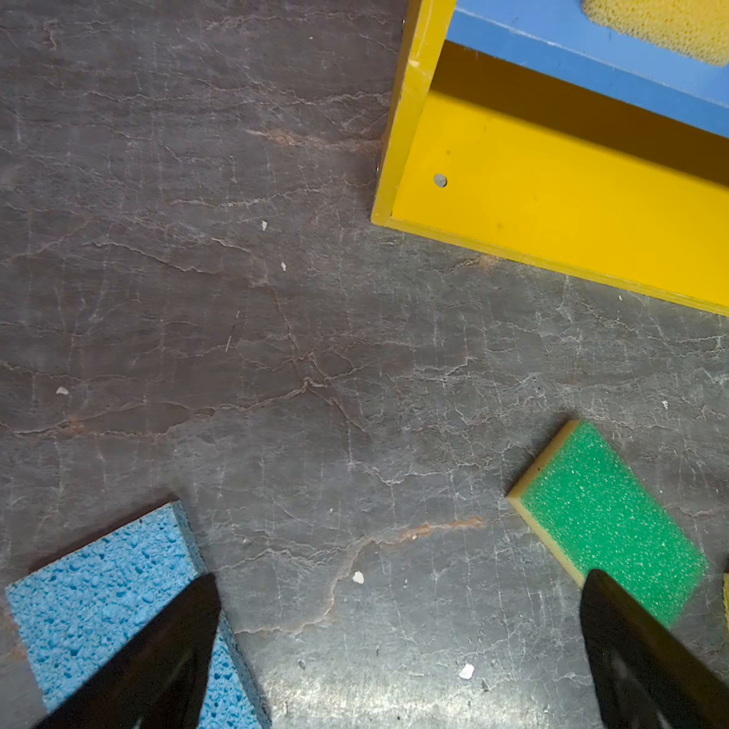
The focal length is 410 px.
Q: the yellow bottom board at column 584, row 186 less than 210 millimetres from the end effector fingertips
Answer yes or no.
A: No.
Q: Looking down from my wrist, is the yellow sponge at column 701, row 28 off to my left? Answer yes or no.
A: No.
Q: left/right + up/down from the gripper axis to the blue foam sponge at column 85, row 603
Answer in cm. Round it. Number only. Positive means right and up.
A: [-15, -10]
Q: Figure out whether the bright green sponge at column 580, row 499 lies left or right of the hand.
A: right
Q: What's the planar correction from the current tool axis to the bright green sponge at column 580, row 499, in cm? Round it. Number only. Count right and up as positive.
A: [11, -10]
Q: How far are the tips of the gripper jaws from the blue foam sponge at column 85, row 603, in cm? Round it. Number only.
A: 19
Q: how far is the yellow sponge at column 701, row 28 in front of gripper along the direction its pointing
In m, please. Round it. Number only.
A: 0.13
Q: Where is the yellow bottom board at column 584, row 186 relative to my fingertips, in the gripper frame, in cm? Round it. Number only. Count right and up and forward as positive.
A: [14, 6, 27]
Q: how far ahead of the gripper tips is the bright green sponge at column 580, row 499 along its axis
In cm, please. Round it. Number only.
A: 13
